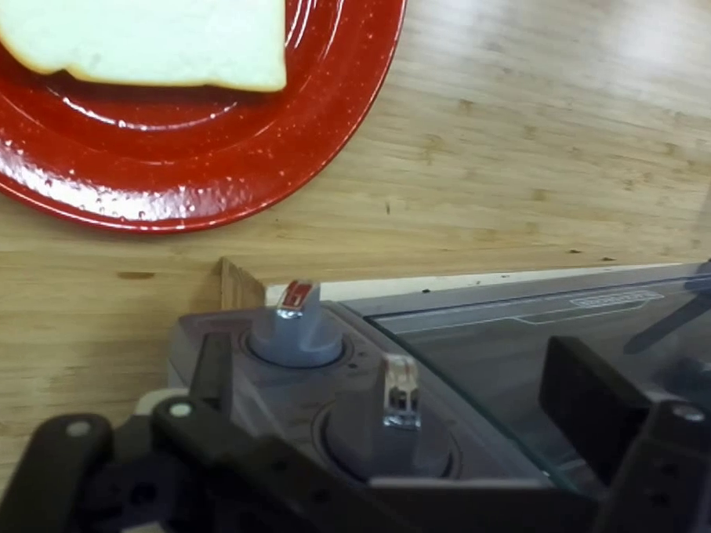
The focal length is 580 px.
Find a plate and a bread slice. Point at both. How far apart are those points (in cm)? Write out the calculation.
Plate: pixel (125, 157), depth ≈ 27.0 cm
Bread slice: pixel (122, 41), depth ≈ 24.9 cm
Gap in the image plane ≈ 4.6 cm
Depth gap = 27.0 − 24.9 = 2.1 cm
Straight-line distance = √(gap in the image plane² + depth gap²) = √(4.6² + 2.1²) = 5.1 cm
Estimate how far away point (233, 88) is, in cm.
27.6
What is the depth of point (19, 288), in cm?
27.7
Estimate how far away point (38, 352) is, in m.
0.289
